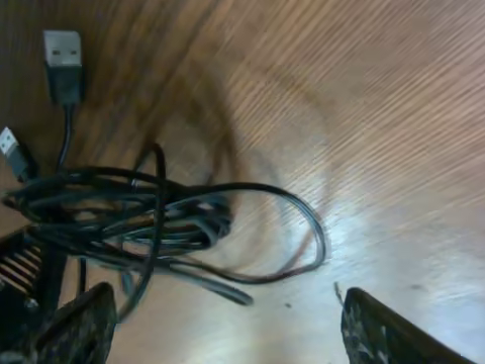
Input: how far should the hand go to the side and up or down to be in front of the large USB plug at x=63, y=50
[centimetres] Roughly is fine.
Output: 7 to the left, 6 up
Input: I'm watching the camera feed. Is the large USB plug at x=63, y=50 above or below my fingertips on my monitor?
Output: above
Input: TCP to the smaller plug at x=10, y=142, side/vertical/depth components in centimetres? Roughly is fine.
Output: 13 to the left, 1 up, 11 forward
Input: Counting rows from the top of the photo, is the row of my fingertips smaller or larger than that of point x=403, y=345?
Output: smaller
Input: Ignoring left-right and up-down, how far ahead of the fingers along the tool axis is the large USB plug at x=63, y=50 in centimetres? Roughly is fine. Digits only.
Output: 7
